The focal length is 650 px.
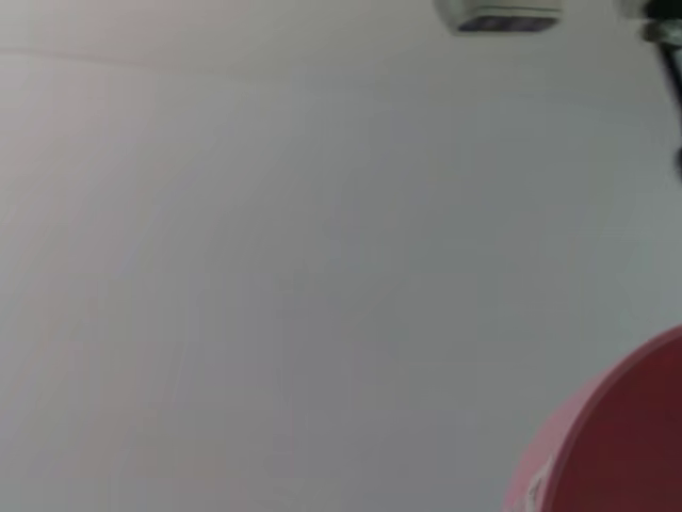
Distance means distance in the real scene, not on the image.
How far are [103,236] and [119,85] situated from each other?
169mm

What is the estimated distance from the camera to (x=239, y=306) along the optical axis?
561 mm

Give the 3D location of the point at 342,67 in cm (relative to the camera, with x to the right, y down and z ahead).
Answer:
(0.9, -20.3, 69.1)

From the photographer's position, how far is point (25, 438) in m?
0.506

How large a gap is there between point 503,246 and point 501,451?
18.9 centimetres

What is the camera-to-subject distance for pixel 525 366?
0.558 metres

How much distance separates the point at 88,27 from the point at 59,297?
30.4 cm

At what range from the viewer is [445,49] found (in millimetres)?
714

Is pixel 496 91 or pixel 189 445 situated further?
pixel 496 91

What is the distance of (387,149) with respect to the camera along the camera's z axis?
2.124 ft

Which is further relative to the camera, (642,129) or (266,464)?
(642,129)

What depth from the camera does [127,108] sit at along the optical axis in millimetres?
644

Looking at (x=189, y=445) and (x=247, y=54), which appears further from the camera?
(x=247, y=54)

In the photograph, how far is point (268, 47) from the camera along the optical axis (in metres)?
0.694

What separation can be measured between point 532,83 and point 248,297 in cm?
38.7

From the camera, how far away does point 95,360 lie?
0.534 metres

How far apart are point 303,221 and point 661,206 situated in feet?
1.157

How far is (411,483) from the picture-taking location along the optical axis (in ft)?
1.648

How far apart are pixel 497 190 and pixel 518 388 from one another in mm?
197

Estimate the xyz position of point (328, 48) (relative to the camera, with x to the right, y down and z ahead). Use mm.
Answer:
(-6, -226, 701)

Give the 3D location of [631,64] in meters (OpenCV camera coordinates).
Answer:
(0.328, -0.214, 0.723)
